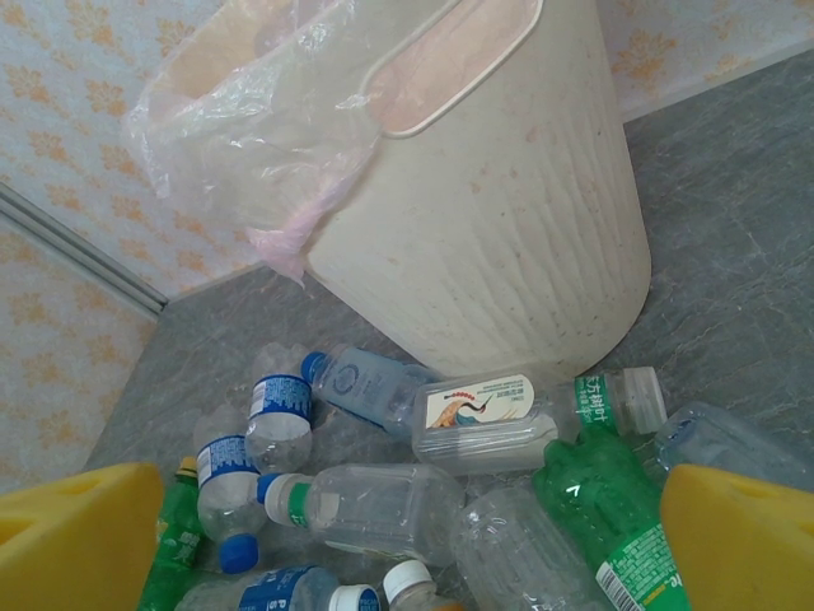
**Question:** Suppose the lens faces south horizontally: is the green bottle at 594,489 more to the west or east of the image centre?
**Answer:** West

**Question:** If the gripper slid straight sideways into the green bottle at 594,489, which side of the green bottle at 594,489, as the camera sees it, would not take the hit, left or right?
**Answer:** Right

